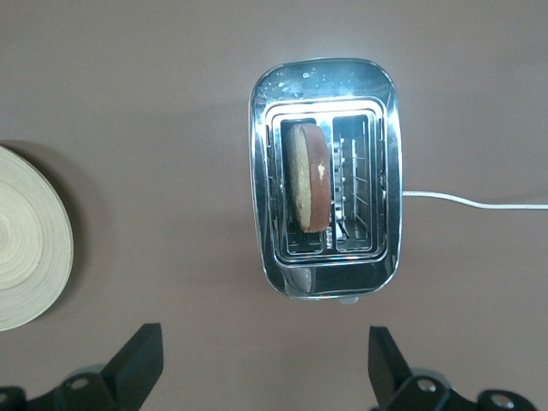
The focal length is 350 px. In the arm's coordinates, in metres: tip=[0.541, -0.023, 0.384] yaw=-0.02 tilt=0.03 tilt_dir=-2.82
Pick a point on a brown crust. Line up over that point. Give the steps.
Brown crust: pixel (319, 159)
Where the gripper would land: (285, 238)
Error right in the picture ≈ 0.032 m
Error up in the picture ≈ 0.082 m
Picture right, in the arm's axes = (cos(yaw), sin(yaw)) = (cos(-0.02), sin(-0.02)) = (1.000, -0.020)
Picture up, in the arm's axes = (-sin(yaw), cos(yaw)) = (0.020, 1.000)
Move = error right × picture right + error up × picture up = 0.032 × (1.000, -0.020) + 0.082 × (0.020, 1.000) = (0.034, 0.081) m
Target = tip + move = (0.541, -0.023) + (0.034, 0.081) = (0.575, 0.058) m
Distance to move = √(0.034² + 0.081²) = 0.088 m
Lined up before the move (within 0.02 m)? 0.088 ≥ 0.02, so no
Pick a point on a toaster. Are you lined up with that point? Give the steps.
Toaster: pixel (346, 261)
Where the gripper would land: (285, 238)
Error right in the picture ≈ 0.064 m
Error up in the picture ≈ -0.026 m
Picture right, in the arm's axes = (cos(yaw), sin(yaw)) = (cos(-0.02), sin(-0.02)) = (1.000, -0.020)
Picture up, in the arm's axes = (-sin(yaw), cos(yaw)) = (0.020, 1.000)
Move = error right × picture right + error up × picture up = 0.064 × (1.000, -0.020) + (-0.026) × (0.020, 1.000) = (0.063, -0.027) m
Target = tip + move = (0.541, -0.023) + (0.063, -0.027) = (0.604, -0.050) m
Distance to move = √(0.063² + (-0.027)²) = 0.069 m
Lined up (within 0.02 m)? 0.069 ≥ 0.02, so no
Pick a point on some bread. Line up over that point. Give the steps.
Bread: pixel (305, 145)
Where the gripper would land: (285, 238)
Error right in the picture ≈ 0.020 m
Error up in the picture ≈ 0.093 m
Picture right, in the arm's axes = (cos(yaw), sin(yaw)) = (cos(-0.02), sin(-0.02)) = (1.000, -0.020)
Picture up, in the arm's axes = (-sin(yaw), cos(yaw)) = (0.020, 1.000)
Move = error right × picture right + error up × picture up = 0.020 × (1.000, -0.020) + 0.093 × (0.020, 1.000) = (0.022, 0.093) m
Target = tip + move = (0.541, -0.023) + (0.022, 0.093) = (0.563, 0.070) m
Distance to move = √(0.022² + 0.093²) = 0.096 m
Lined up before the move (within 0.02 m)? 0.096 ≥ 0.02, so no
